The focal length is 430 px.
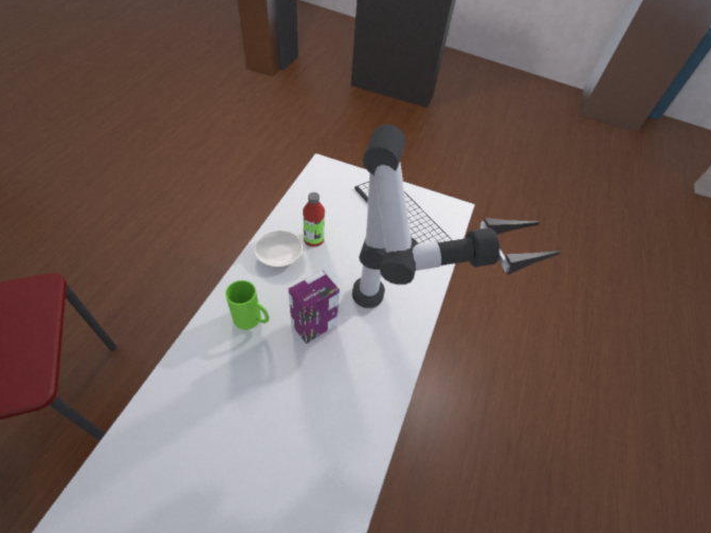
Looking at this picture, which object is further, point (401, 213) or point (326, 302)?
point (326, 302)

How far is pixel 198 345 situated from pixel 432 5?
2.315 m

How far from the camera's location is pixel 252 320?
1.012 metres

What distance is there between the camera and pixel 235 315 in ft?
3.236

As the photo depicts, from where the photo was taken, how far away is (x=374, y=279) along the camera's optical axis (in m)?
1.024

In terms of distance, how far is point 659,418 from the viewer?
1.657 meters

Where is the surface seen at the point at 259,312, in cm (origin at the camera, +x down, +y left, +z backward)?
(11.2, 23.2, -103.1)

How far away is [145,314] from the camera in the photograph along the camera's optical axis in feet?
5.799

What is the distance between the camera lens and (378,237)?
0.906m

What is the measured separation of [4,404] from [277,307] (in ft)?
2.377

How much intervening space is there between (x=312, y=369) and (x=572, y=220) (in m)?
1.908

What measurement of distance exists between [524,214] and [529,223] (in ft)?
5.236

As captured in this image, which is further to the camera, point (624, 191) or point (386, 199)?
point (624, 191)

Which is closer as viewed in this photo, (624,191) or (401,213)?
(401,213)

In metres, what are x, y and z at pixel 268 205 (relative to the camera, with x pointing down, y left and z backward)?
(-0.311, 0.449, -2.208)

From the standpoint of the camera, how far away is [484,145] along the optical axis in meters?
2.672

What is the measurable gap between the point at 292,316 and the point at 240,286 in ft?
0.460

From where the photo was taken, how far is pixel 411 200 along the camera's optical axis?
1.336m

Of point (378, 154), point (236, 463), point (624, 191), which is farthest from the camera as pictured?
point (624, 191)

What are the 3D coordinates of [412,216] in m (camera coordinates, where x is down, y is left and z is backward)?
(-0.151, -0.170, -1.292)

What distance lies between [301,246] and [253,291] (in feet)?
0.735

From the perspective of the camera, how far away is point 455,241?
2.589ft

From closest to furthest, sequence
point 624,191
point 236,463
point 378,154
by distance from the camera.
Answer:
1. point 378,154
2. point 236,463
3. point 624,191
